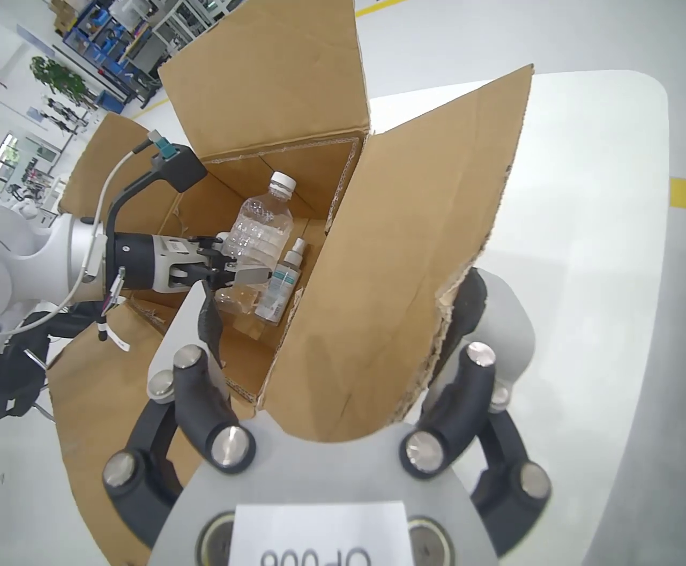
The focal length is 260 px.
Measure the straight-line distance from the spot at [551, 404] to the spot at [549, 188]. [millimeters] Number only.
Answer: 221
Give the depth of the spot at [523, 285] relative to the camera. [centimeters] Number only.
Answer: 25.1
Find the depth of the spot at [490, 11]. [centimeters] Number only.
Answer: 125.1
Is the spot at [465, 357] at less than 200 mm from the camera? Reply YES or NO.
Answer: YES.
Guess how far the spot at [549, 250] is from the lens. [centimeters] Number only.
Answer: 24.8
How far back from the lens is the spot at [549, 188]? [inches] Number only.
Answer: 10.4
